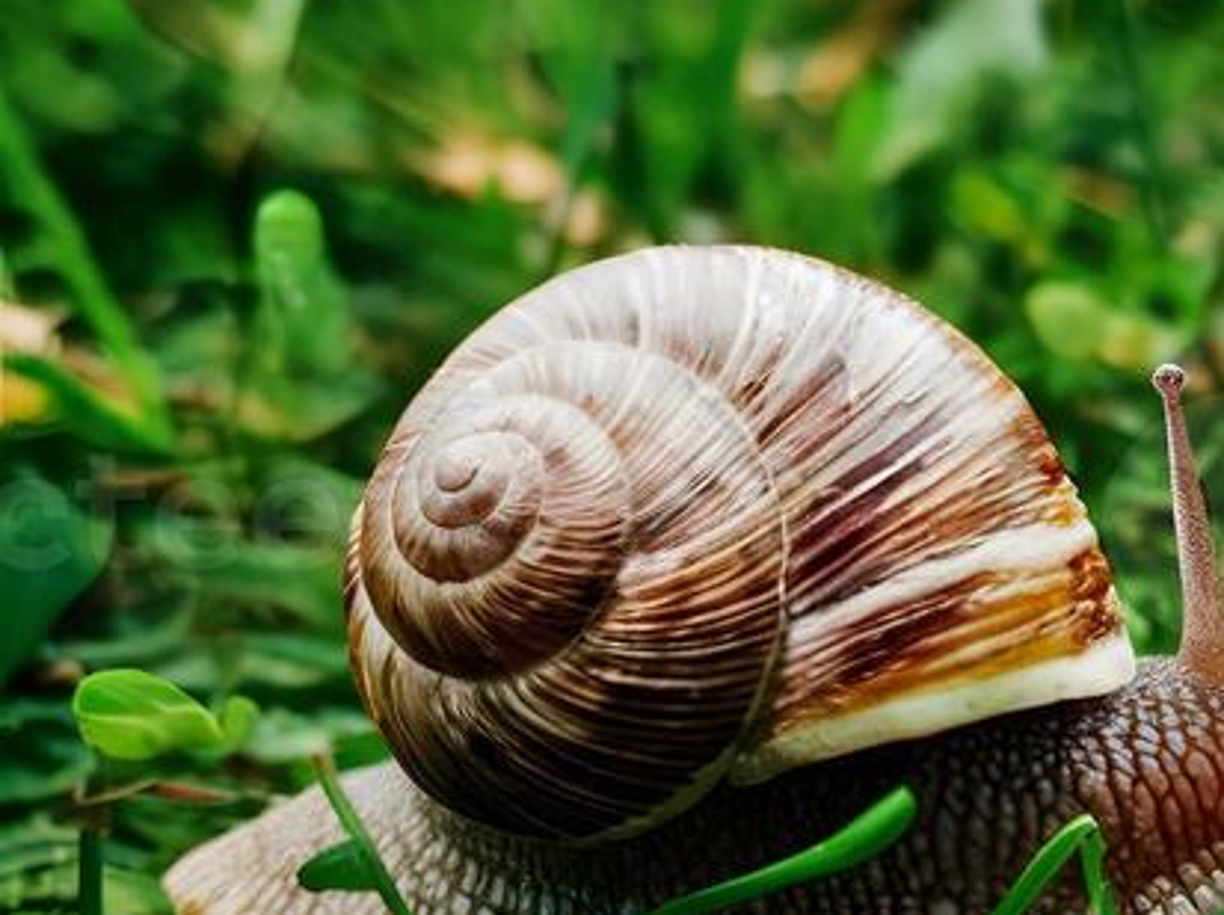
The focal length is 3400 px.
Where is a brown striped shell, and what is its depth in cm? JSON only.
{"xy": [709, 543], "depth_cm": 17.4}
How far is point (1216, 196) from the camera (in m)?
0.240
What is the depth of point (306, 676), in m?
0.202
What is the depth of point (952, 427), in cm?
17.7
